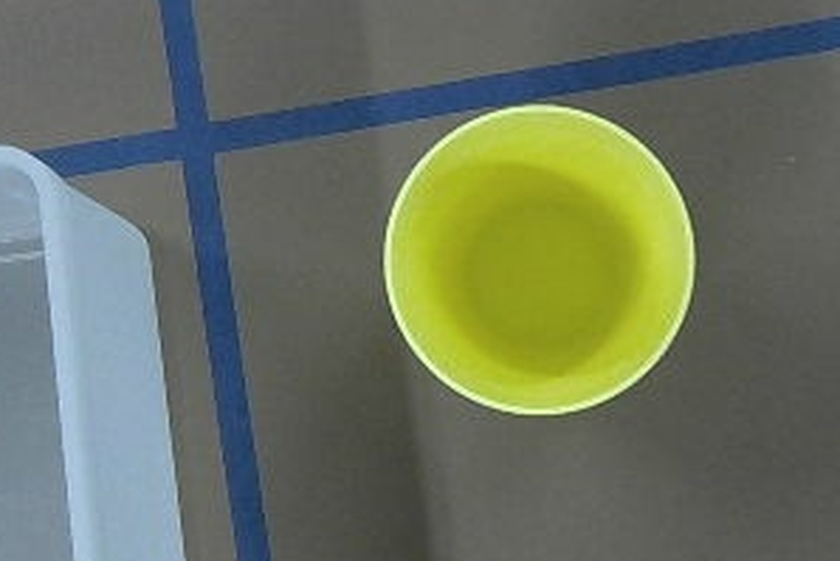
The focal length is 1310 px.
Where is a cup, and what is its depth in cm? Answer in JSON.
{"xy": [536, 246], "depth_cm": 40.4}
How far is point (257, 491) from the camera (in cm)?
40.4
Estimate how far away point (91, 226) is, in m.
0.342
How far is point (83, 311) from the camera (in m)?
0.326
